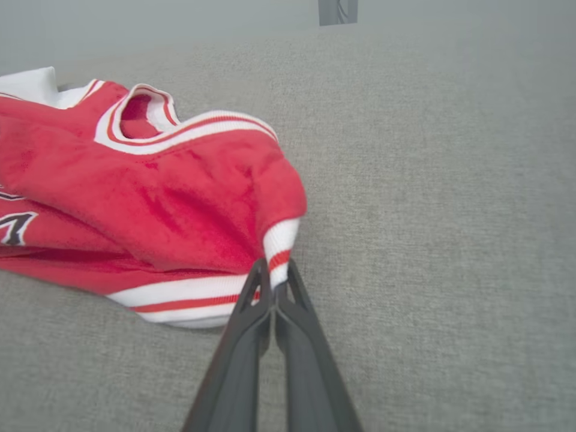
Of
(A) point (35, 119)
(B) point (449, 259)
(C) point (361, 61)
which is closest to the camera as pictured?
(B) point (449, 259)

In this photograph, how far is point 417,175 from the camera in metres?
0.163

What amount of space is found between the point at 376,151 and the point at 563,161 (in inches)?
3.69

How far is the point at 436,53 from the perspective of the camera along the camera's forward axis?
24.4 cm

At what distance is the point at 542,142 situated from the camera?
0.169m

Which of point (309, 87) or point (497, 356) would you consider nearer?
point (497, 356)

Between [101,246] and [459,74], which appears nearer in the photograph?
[101,246]

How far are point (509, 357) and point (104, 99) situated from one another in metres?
0.279

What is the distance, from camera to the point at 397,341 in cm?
11.7

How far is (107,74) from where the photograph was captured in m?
0.319

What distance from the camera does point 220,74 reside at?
269mm

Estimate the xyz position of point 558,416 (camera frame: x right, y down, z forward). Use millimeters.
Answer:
(93, 69, 97)

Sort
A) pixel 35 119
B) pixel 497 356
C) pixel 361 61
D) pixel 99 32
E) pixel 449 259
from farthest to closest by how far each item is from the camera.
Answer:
pixel 99 32 → pixel 361 61 → pixel 35 119 → pixel 449 259 → pixel 497 356

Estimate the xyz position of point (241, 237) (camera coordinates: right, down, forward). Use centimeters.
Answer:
(-1.9, 0.9, 12.1)

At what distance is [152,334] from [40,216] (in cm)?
8.1

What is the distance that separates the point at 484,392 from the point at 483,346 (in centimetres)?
1.7

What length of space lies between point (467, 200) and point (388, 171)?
1.61 inches

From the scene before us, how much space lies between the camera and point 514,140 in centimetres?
17.2

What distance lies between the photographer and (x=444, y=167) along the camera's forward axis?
6.47 inches

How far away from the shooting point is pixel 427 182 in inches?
6.28

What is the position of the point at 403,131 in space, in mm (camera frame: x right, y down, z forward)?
(68, -50, 186)

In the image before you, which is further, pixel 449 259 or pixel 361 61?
pixel 361 61

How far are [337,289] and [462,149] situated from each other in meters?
0.109
